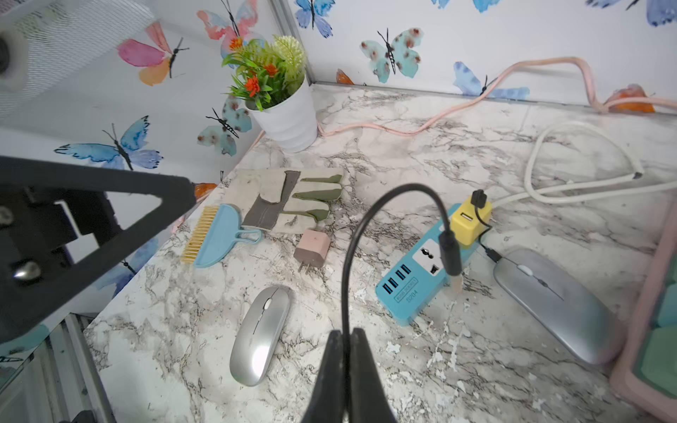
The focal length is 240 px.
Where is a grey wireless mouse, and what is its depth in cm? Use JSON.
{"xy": [577, 318], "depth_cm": 23.4}
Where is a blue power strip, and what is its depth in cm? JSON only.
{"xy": [412, 282], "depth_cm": 27.4}
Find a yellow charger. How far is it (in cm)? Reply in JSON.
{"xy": [466, 225], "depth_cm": 24.6}
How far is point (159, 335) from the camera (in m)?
0.37
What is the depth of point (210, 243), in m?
0.43
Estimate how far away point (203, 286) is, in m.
0.40
